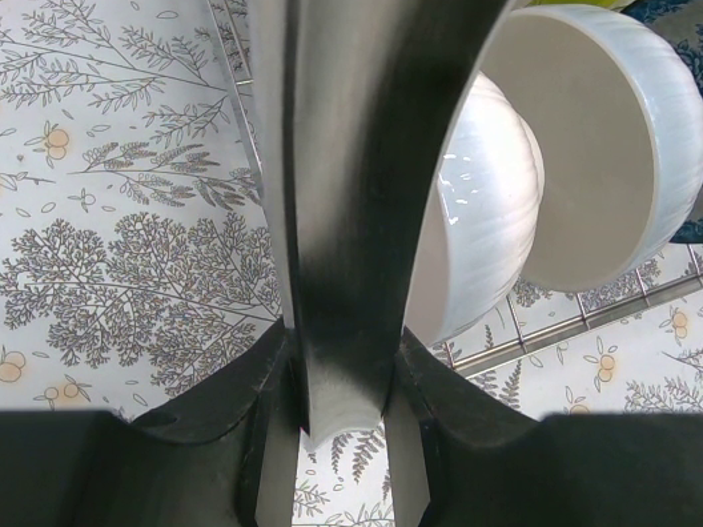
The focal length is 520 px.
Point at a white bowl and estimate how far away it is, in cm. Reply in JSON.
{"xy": [603, 91], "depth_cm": 17.5}
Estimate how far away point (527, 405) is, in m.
0.301
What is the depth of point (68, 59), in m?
0.279
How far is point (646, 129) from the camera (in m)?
0.166
